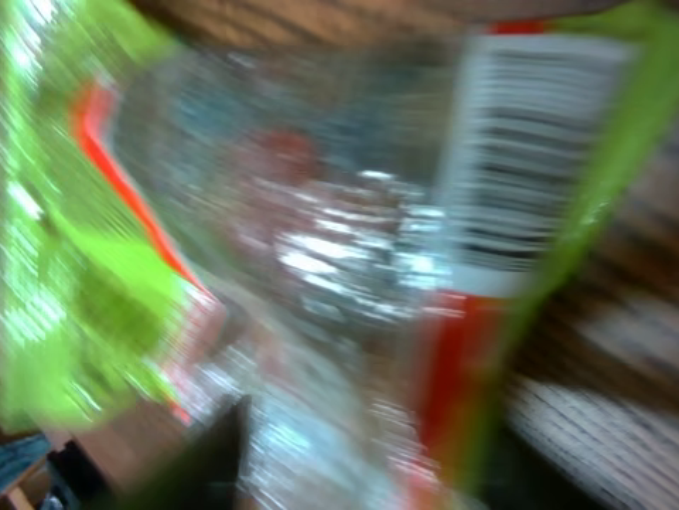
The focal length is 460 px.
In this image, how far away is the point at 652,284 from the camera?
0.271 feet

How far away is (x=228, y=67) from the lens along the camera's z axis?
11.9 centimetres

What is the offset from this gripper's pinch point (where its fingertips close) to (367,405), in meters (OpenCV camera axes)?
(0.003, 0.002, 0.014)

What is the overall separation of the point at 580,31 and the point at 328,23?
56 mm

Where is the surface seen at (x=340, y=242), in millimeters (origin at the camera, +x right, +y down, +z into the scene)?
(0, -3, 101)

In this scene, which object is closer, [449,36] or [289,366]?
[449,36]

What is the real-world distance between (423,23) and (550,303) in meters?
0.06

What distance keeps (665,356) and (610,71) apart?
0.179ft

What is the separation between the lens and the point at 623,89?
6.9 cm

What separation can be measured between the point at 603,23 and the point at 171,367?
0.530 feet

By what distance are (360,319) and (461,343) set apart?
2.5 cm

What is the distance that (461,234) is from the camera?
0.263 feet

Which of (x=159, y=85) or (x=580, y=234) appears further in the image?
(x=159, y=85)

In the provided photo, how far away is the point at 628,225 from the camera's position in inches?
3.23

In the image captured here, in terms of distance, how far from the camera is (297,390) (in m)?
0.13

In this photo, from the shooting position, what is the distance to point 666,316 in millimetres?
83

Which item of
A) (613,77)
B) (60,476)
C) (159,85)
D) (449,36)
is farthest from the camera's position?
(60,476)

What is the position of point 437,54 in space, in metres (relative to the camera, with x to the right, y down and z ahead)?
(0.020, -0.040, 0.090)

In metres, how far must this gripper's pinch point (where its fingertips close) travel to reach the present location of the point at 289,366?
0.04

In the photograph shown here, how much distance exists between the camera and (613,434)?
0.316 feet

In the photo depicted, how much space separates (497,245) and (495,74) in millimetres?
28

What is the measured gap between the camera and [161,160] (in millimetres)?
134

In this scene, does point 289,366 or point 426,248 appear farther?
point 289,366

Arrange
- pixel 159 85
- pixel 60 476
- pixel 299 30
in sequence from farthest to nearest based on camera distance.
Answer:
pixel 60 476 → pixel 159 85 → pixel 299 30

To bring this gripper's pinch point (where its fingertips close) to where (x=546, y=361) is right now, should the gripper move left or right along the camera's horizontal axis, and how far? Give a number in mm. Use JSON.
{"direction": "right", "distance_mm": 43}

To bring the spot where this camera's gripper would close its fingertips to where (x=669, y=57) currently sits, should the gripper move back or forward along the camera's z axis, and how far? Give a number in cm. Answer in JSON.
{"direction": "back", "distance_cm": 2.6}

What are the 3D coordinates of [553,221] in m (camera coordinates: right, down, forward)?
(0.037, -0.006, 0.077)
